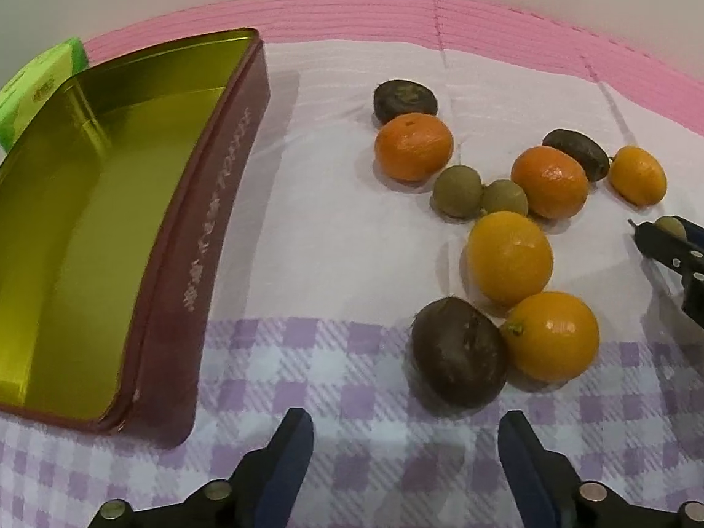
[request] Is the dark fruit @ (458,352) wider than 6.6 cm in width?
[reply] No.
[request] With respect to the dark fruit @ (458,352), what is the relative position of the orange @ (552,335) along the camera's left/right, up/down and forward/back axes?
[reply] Right by 3.5 cm, up by 0.5 cm, forward by 0.4 cm.
